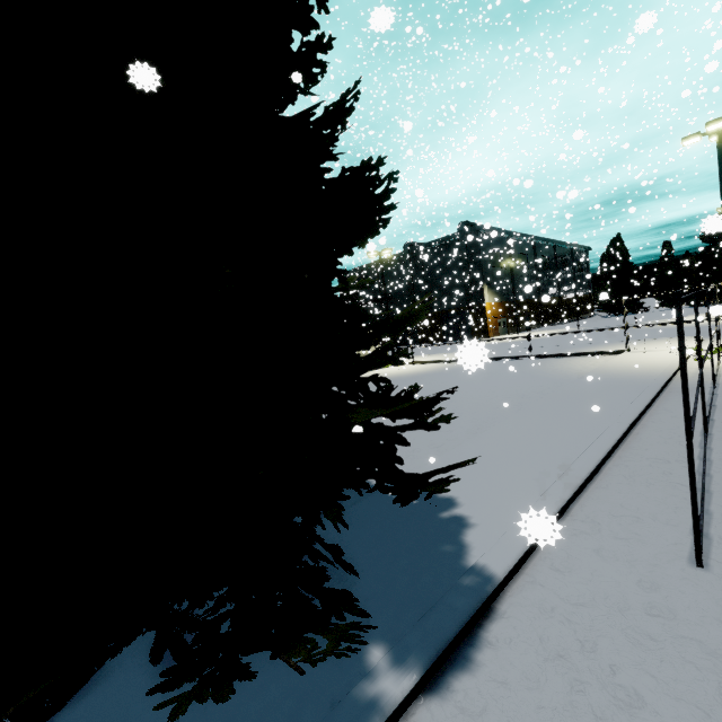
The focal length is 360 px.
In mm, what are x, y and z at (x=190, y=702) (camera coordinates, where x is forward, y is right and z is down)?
(2033, -963, 1922)

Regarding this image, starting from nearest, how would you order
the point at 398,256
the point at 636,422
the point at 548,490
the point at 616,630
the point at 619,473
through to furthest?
the point at 616,630, the point at 548,490, the point at 619,473, the point at 636,422, the point at 398,256

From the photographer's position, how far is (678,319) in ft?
12.6

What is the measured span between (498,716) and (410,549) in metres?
2.10

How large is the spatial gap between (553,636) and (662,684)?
0.81 m

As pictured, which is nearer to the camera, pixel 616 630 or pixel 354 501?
pixel 616 630

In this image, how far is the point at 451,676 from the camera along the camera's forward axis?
3.21 m

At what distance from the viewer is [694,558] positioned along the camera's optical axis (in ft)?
13.7

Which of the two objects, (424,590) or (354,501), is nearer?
(424,590)

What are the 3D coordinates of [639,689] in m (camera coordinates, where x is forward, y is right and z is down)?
(2.87, 2.21, 2.61)

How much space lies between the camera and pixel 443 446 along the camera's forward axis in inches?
366

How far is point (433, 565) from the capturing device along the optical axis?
448 centimetres

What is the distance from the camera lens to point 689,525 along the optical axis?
4.80m

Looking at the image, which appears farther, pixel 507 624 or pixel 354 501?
pixel 354 501

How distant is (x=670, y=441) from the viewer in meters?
7.57

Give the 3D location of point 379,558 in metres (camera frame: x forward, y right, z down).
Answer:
(4.77, 0.25, 2.62)

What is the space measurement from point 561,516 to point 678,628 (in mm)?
2075

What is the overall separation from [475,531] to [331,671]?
104 inches

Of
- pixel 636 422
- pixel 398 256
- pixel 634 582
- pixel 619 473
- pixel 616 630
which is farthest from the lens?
pixel 398 256

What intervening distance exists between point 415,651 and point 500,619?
1038 millimetres

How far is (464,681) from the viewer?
3.14 meters

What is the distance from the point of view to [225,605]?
11.6 ft

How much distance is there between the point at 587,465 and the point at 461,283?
49985mm
